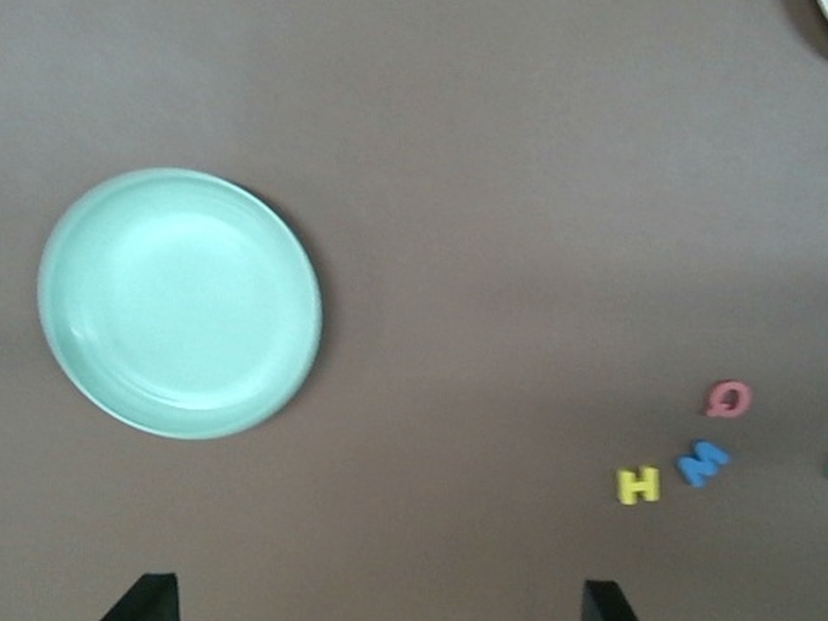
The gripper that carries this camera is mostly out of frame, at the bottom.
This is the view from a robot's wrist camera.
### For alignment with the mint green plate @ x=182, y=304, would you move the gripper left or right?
It's left for the mint green plate.

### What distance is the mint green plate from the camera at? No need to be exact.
About 21 inches from the camera.

